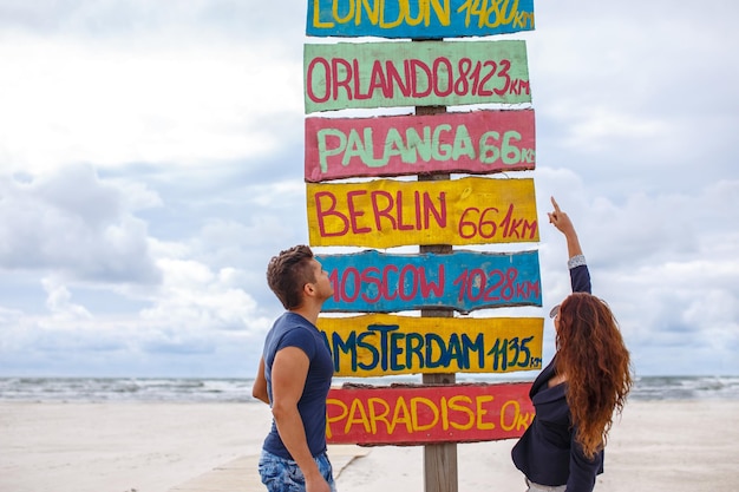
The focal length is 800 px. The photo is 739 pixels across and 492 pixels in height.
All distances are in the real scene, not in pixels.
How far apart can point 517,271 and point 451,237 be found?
567mm

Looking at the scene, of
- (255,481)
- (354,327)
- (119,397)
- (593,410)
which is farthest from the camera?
(119,397)

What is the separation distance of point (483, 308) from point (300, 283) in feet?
7.82

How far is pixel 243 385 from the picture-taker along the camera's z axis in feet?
146

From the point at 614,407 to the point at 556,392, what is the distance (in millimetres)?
273

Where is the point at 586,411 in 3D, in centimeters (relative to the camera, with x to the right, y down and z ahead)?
(91, 70, 336)

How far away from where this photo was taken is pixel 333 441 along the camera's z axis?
5.82 m

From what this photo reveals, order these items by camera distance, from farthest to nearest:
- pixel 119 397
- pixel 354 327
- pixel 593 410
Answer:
pixel 119 397 > pixel 354 327 > pixel 593 410

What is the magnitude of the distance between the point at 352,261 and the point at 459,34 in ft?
6.31

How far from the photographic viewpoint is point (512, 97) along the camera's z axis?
6.09 meters

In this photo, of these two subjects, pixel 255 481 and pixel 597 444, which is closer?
pixel 597 444

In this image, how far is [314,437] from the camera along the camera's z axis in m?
3.76

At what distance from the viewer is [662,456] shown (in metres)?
12.4

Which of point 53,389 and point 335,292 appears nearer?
point 335,292

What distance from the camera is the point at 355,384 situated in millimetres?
5941

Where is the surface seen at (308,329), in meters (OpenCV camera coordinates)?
(-0.28, 0.39, 3.72)

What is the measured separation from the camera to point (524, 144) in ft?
19.8

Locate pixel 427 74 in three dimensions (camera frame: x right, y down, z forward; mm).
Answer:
(440, -1290, 6012)

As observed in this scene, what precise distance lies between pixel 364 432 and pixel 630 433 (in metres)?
11.2

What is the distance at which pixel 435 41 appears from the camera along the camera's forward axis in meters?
6.07

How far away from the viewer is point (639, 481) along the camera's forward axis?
10117mm

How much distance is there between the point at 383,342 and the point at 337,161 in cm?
139

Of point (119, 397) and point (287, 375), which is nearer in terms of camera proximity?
point (287, 375)
